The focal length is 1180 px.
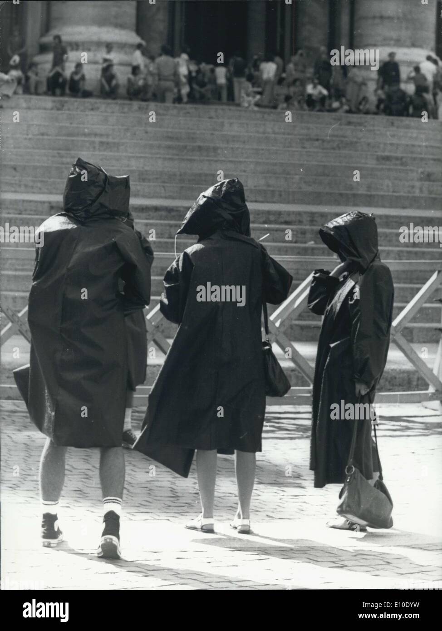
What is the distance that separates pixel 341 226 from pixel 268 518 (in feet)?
5.66

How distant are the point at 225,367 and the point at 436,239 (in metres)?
10.8

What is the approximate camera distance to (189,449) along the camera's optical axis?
20.9 ft

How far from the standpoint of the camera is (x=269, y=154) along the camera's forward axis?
20.5 metres

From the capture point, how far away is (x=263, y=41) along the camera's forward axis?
33.7 m

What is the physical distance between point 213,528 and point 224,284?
1.32m

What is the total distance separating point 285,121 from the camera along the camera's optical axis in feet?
72.1

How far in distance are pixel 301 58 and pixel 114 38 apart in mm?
4651

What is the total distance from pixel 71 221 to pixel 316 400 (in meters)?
1.80

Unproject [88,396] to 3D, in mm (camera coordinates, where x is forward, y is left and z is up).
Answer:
(5773, 647, -395)

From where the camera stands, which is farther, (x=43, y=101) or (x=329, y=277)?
(x=43, y=101)

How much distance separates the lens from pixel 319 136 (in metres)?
21.8

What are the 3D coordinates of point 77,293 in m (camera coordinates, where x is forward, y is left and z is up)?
(5.80, 0.70, 0.11)

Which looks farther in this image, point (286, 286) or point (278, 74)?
point (278, 74)

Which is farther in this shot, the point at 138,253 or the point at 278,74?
the point at 278,74

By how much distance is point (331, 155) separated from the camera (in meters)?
20.9

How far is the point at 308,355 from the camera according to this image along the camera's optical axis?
1195cm

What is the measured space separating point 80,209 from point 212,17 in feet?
99.4

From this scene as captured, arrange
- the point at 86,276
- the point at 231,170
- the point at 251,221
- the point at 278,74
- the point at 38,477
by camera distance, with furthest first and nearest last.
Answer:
1. the point at 278,74
2. the point at 231,170
3. the point at 251,221
4. the point at 38,477
5. the point at 86,276

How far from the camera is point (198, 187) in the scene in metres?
18.7

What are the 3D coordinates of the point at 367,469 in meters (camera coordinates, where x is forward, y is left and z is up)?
(6.66, -0.82, -0.87)

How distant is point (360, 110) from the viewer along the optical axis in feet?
83.6

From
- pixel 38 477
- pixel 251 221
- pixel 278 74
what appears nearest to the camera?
pixel 38 477
